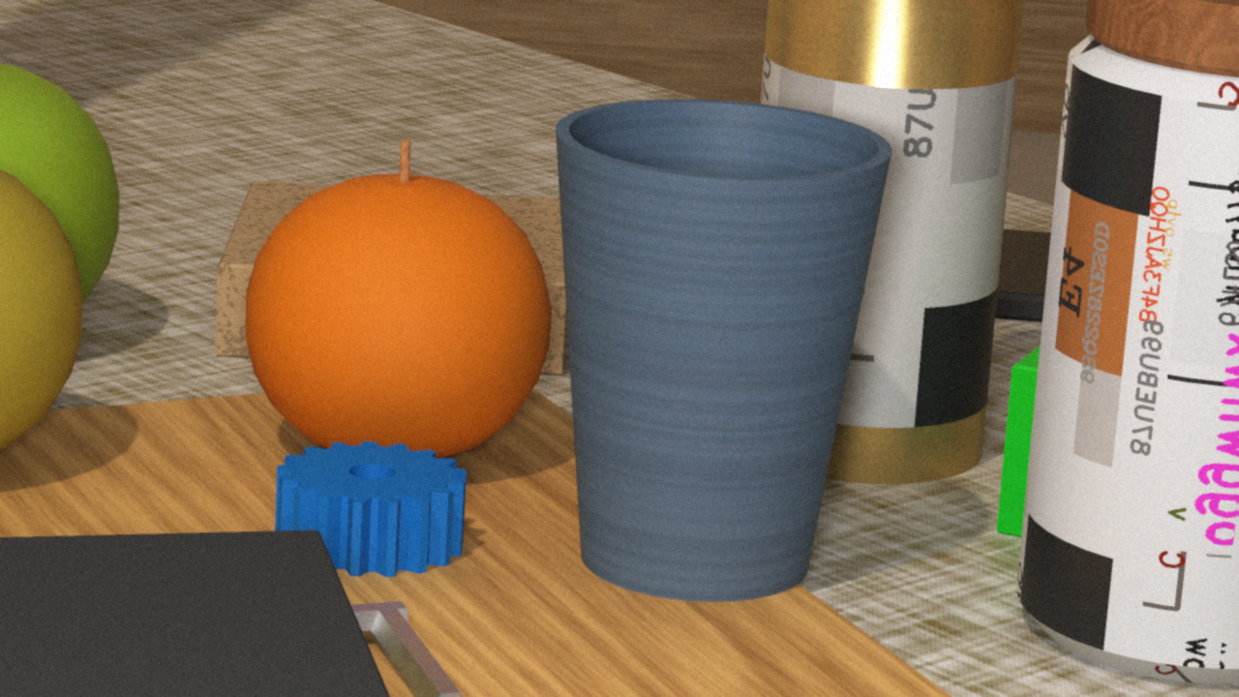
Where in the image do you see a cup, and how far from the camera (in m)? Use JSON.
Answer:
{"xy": [710, 333], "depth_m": 0.772}

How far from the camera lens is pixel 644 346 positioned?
77.8 cm

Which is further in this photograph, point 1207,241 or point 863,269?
point 863,269

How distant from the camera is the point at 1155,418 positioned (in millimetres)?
755

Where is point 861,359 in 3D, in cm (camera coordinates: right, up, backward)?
(6.0, -0.3, -88.2)

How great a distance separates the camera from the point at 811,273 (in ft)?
2.54

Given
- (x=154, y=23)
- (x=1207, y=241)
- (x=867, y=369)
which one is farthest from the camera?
(x=154, y=23)

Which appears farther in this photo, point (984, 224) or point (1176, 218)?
point (984, 224)

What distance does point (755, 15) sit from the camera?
13.272ft

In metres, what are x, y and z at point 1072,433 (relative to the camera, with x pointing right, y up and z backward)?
(0.099, -0.018, -0.771)

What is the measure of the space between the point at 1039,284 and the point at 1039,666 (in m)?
0.29

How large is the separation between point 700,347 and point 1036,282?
0.978ft

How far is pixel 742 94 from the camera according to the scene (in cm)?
407.3

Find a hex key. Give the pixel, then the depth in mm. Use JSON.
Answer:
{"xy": [404, 648], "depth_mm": 743}

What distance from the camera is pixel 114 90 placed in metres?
1.25

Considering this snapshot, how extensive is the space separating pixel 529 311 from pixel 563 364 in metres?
0.12

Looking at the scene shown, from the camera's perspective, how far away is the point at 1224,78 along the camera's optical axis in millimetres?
736

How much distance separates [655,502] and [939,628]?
2.77 inches

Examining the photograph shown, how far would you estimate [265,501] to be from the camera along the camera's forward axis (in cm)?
84.5
